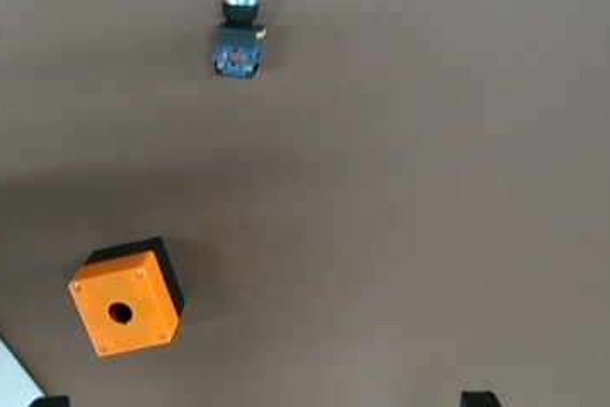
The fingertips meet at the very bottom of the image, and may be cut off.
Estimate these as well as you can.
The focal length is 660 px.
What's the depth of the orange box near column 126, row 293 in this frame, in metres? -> 0.575 metres.
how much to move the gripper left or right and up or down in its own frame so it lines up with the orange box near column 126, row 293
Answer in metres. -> 0.146 metres left, 0.100 metres down.
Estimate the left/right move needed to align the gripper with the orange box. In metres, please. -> 0.146 metres left.
